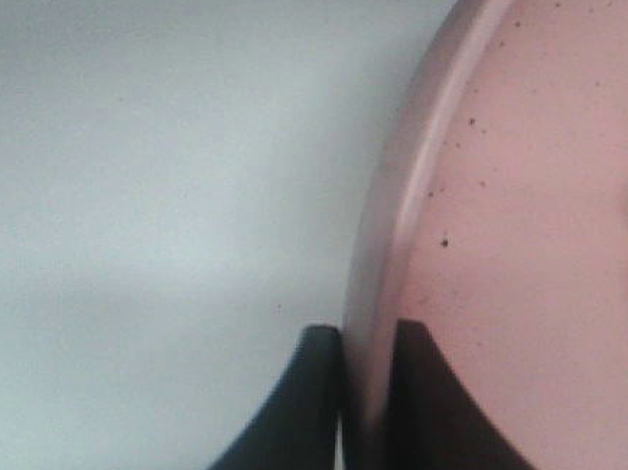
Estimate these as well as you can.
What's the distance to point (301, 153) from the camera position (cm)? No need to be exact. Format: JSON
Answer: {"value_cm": 21}
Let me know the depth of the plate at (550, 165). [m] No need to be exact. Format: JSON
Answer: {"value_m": 0.13}
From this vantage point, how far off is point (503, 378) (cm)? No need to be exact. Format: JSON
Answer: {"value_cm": 13}
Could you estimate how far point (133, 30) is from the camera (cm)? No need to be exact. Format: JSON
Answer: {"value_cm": 19}
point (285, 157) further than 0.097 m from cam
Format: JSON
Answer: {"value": true}
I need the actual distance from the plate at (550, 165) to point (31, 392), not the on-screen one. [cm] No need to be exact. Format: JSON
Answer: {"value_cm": 14}
